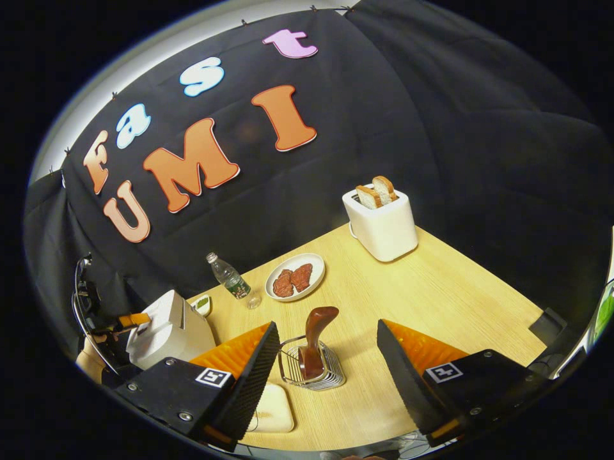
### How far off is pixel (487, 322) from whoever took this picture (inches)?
7.7 in

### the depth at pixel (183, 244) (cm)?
79.5 cm

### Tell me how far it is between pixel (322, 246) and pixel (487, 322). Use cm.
57.4 cm

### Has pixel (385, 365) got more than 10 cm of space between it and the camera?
yep

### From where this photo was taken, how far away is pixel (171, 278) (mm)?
862 mm

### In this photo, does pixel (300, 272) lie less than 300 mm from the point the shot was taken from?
nope

